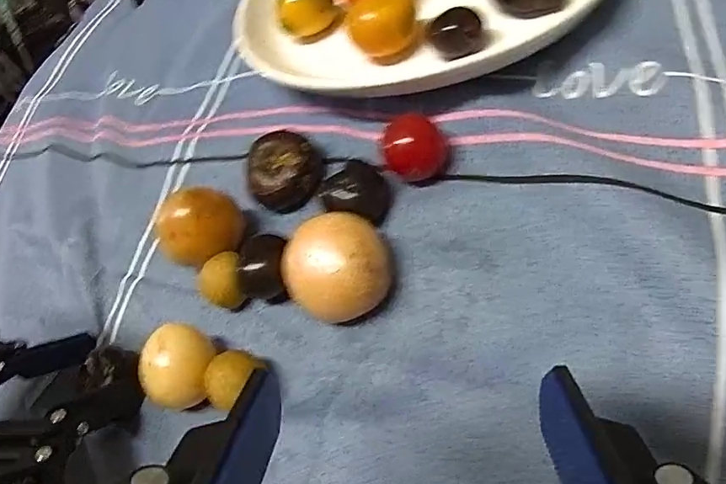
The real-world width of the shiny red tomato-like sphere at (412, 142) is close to 0.03 metres.
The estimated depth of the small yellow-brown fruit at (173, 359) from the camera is 0.20 metres.
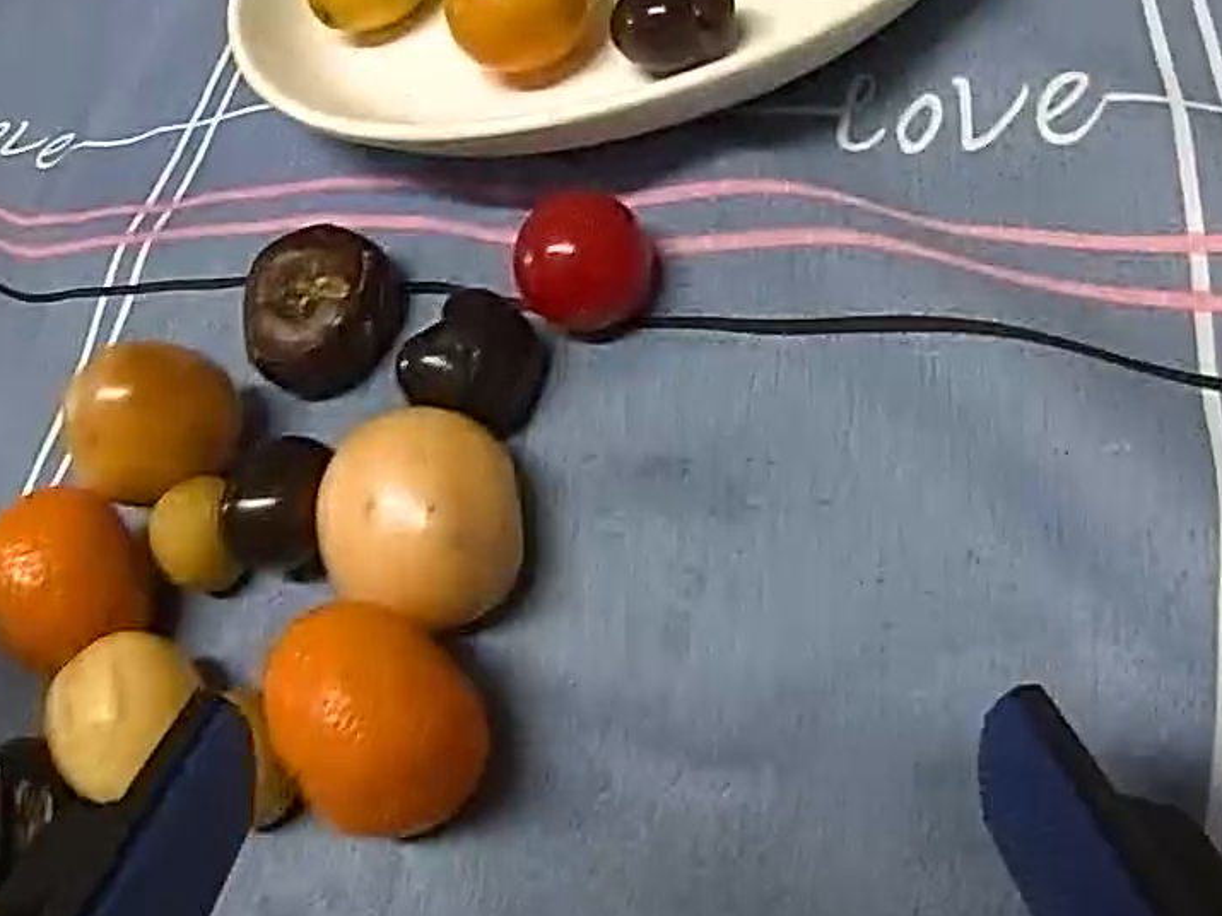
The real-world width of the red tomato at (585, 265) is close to 0.03 metres.
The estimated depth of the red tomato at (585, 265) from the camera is 0.22 metres.
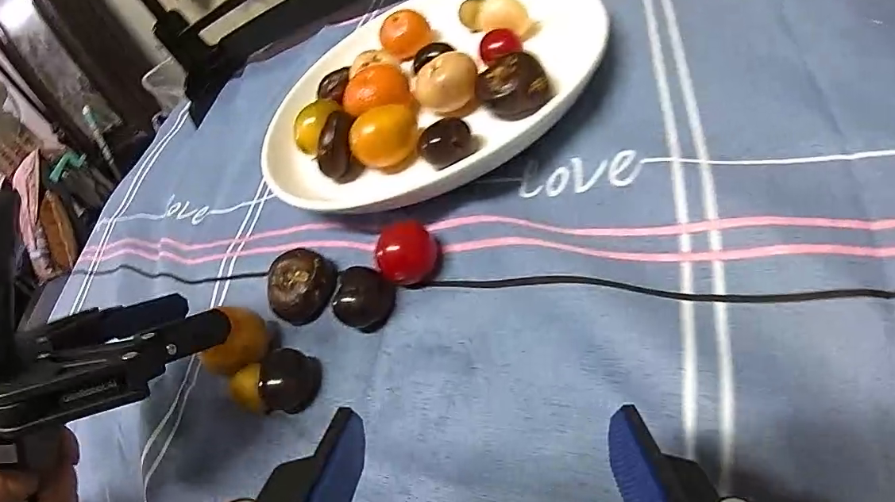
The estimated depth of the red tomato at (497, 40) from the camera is 0.29 metres.
